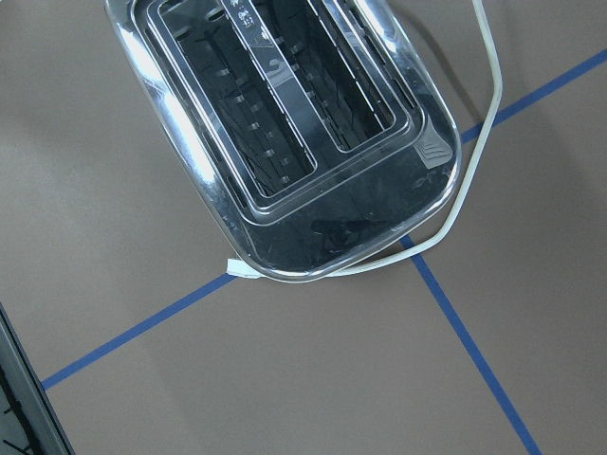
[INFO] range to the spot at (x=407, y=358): 0.43 m
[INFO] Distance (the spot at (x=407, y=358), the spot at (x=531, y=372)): 0.11 m
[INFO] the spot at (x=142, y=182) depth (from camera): 0.47 m
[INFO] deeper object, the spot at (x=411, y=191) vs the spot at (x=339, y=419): the spot at (x=339, y=419)
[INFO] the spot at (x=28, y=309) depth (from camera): 0.47 m
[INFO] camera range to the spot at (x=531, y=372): 0.41 m
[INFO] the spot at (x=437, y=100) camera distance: 0.26 m
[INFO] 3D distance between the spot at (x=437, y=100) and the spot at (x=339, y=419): 0.32 m
